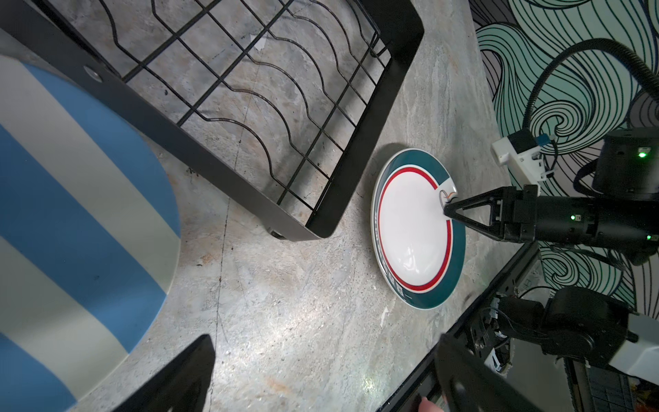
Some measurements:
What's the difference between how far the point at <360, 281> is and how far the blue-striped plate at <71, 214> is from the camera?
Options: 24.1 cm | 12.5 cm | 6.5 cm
12.5 cm
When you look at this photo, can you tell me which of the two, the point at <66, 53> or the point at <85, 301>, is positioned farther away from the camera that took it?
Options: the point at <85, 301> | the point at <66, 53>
the point at <85, 301>
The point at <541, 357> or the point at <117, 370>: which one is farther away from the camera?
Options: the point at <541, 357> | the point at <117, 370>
the point at <541, 357>
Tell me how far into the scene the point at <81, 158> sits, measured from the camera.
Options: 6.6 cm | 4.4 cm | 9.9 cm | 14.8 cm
14.8 cm
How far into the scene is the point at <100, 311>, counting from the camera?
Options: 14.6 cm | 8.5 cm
14.6 cm
